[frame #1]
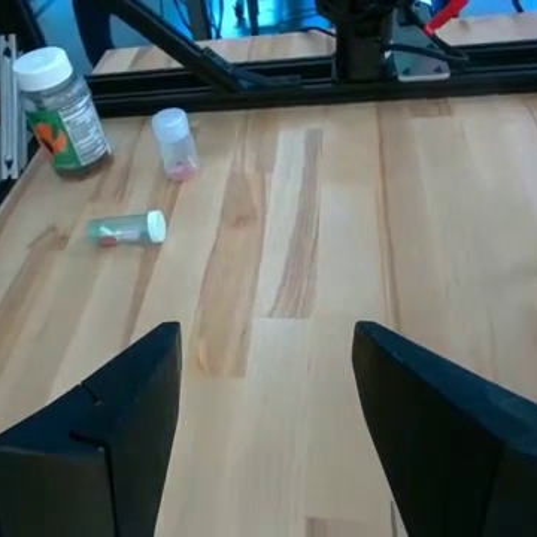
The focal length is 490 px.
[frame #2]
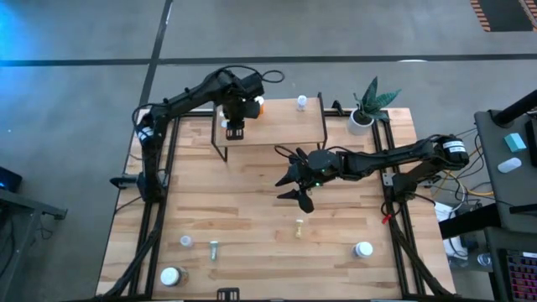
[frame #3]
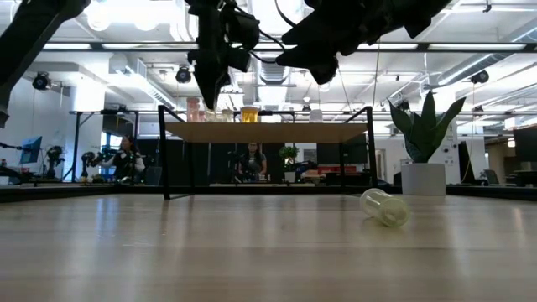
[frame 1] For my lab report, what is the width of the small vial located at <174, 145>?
3.4 centimeters
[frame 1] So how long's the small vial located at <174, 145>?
6.4 centimeters
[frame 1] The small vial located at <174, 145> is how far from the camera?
44.0 centimeters
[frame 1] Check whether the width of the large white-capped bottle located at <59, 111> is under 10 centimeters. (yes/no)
yes
